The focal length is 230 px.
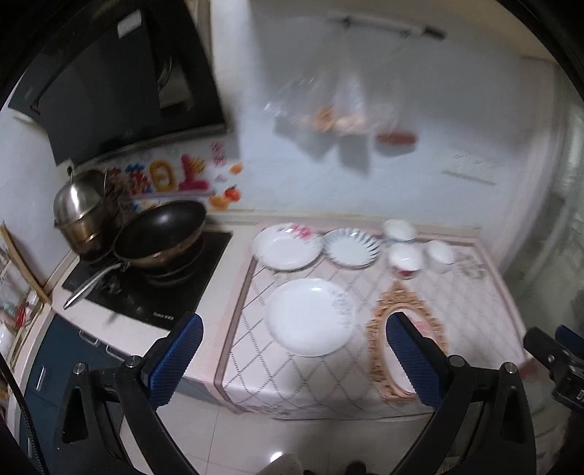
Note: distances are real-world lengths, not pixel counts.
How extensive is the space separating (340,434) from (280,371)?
2.671 ft

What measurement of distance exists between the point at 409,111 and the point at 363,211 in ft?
1.200

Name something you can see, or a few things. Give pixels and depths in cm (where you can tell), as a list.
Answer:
- black wok (160, 234): 64.2 cm
- pink-flowered plate (288, 246): 69.5 cm
- steel pot (82, 208)
- blue-striped plate (352, 247): 68.2 cm
- plain white plate (311, 316): 49.7 cm
- counter (456, 321): 45.0 cm

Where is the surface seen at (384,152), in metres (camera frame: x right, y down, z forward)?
(0.265, -0.277, 0.576)

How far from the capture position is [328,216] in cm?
74.6

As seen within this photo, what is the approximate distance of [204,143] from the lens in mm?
613

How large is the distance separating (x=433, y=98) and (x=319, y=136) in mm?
361

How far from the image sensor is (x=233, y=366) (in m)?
0.406

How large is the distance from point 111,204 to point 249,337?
0.652 meters

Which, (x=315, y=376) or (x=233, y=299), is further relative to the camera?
(x=233, y=299)

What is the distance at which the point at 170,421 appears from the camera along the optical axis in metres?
0.792

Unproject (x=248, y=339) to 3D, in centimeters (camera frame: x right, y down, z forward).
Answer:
(-9.9, 20.0, 45.8)

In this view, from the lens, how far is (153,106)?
0.334 meters

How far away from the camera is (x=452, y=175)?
1.882 feet

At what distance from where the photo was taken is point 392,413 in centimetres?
43.7

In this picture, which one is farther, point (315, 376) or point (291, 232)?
point (291, 232)

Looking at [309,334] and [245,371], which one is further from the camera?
[309,334]

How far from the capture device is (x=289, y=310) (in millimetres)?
513
